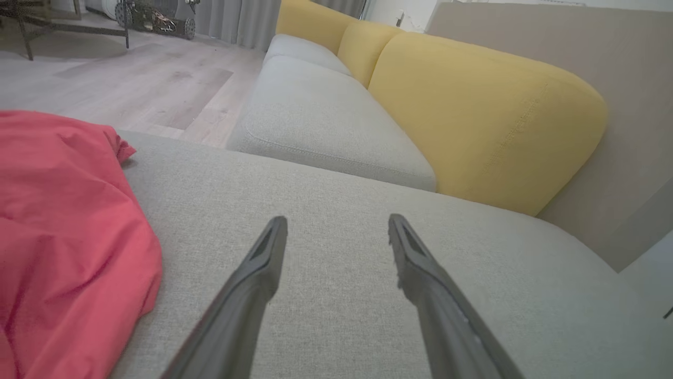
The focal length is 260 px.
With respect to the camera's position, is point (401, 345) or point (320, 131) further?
point (320, 131)

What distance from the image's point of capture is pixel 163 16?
2.357m

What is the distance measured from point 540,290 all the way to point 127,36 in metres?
2.613

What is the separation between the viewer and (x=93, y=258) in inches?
7.37

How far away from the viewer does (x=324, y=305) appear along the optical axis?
9.27 inches

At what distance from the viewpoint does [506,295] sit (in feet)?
1.039

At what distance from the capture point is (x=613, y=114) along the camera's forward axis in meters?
0.638

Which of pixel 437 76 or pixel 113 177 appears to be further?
pixel 437 76

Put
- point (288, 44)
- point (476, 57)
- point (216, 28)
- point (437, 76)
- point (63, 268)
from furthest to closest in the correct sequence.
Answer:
point (216, 28), point (288, 44), point (437, 76), point (476, 57), point (63, 268)

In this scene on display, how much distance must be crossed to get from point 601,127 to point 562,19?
0.470 metres

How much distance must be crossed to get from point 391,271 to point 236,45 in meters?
3.661

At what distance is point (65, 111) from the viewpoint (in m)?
0.965

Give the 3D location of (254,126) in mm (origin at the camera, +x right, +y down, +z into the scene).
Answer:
(-191, -173, 598)

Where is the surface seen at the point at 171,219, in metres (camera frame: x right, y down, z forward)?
(-0.170, 0.019, 0.262)

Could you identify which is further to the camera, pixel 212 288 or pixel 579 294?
pixel 579 294

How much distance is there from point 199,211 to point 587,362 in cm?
47.2

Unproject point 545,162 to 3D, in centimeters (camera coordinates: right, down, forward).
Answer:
(52.6, -9.7, 62.9)

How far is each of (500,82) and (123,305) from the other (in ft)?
2.692

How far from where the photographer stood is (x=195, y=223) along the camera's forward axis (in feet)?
0.873

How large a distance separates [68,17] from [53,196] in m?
3.021

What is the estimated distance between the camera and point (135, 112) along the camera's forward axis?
112.8 cm

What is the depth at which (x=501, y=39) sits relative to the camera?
104.1cm

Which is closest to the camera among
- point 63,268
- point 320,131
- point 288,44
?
point 63,268
